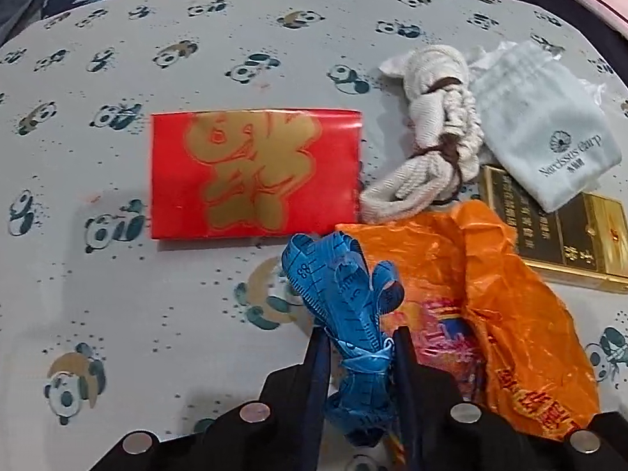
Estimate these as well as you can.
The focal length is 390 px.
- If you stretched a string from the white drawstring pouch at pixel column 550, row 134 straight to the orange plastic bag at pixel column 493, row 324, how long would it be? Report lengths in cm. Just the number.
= 12
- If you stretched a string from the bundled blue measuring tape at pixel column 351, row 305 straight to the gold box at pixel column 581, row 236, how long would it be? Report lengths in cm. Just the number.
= 14
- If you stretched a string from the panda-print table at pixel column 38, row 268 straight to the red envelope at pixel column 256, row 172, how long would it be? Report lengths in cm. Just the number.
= 13
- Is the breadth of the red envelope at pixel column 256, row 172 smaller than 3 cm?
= Nope.
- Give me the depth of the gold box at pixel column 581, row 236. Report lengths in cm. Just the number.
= 18
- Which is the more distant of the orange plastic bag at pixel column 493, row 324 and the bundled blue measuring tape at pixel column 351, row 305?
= orange plastic bag
